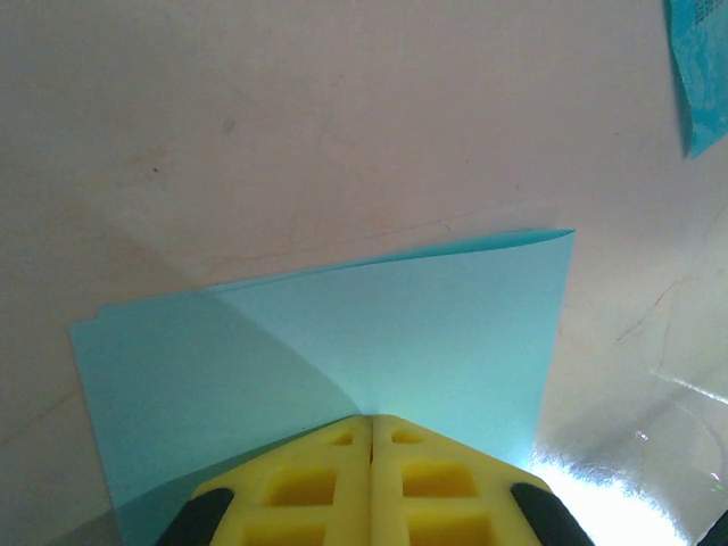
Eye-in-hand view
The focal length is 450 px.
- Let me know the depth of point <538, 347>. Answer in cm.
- That's 12.0 centimeters.
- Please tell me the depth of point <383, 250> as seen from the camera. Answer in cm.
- About 8.1 centimeters.
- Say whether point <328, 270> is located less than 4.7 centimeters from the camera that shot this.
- No.
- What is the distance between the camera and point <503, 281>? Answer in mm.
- Approximately 103 millimeters.
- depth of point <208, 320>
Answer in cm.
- Approximately 6.7 centimeters.
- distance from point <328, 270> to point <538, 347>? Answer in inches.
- Estimated: 2.8 inches.
